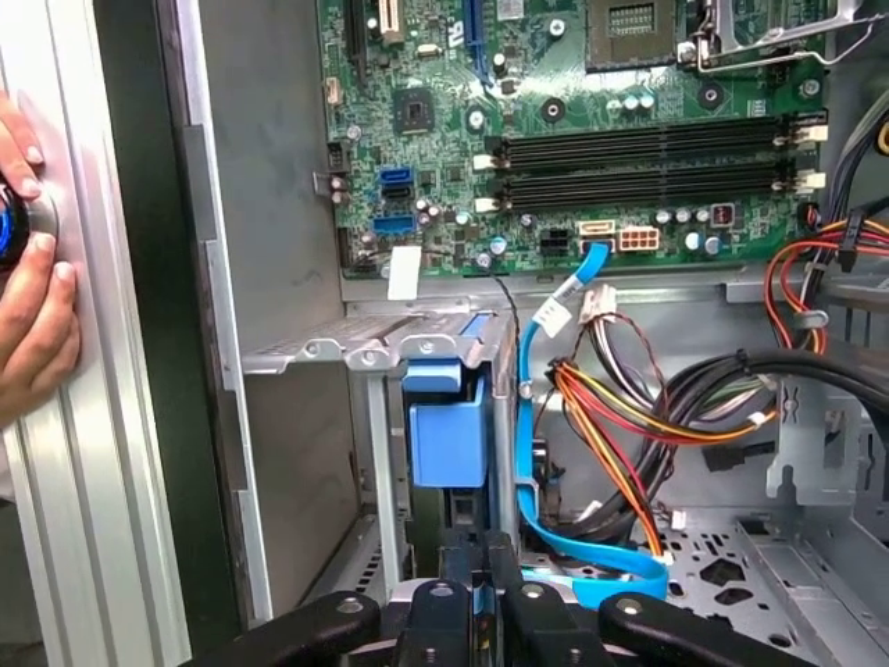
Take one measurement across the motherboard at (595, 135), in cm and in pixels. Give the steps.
Real size ≈ 24.0 cm
Endpoints: (328, 139), (825, 133)
Size in pixels = sqrt((825 - 328)^2 + (139 - 133)^2) = 497 px
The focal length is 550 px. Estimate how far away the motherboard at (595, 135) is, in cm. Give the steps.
Distance from the camera = focal length * real size / size in pixels = 550 * 24.0 / 497 = 26.6 cm
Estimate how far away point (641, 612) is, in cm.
10.3
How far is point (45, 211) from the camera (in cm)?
34.9
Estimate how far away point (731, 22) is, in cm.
25.0
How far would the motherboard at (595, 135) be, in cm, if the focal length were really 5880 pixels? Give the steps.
Distance from the camera = focal length * real size / size in pixels = 5880 * 24.0 / 497 = 283.9 cm
